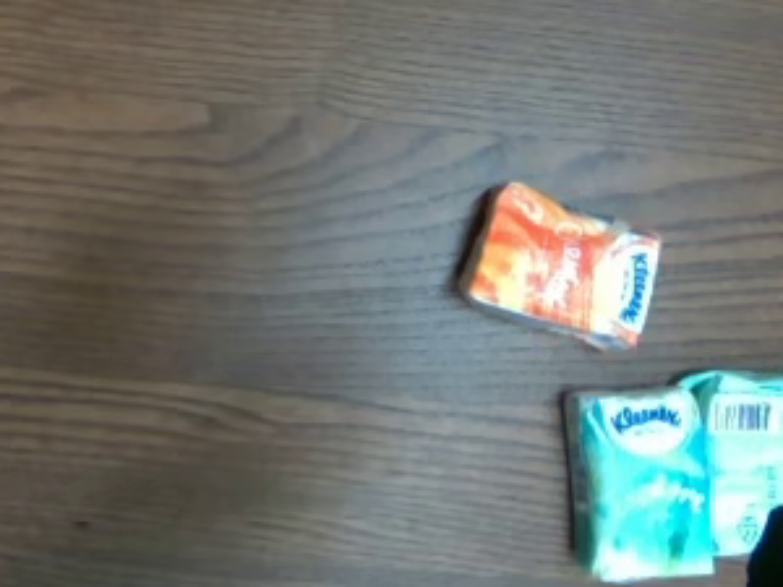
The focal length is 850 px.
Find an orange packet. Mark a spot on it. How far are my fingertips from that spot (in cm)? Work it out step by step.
Where the fingertips would meet: at (340, 543), depth ≈ 9.5 cm
Orange packet: at (562, 270), depth ≈ 34.7 cm
Forward = object depth − fingertip depth = 34.7 − 9.5 = 25.2 cm
Right of the fingertips ≈ 8.8 cm
Down from the fingertips ≈ -2.3 cm
Total distance = √(forward² + right² + down²) = √(25.2² + 8.8² + (-2.3)²) = 26.8 cm
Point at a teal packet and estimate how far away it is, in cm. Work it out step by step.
Pixel: (632, 431)
Opposite edges: (633, 395), (647, 577)
Apparent span = √((647 − 633)² + (577 − 395)²) = 183 px
Physical span ≈ 7.4 cm
Distance = focal length × physical span ÷ apparent span = 850 × 7.4 ÷ 183 = 34.4 cm
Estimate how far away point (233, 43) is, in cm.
37.9
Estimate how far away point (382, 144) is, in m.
0.379
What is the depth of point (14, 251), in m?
0.365
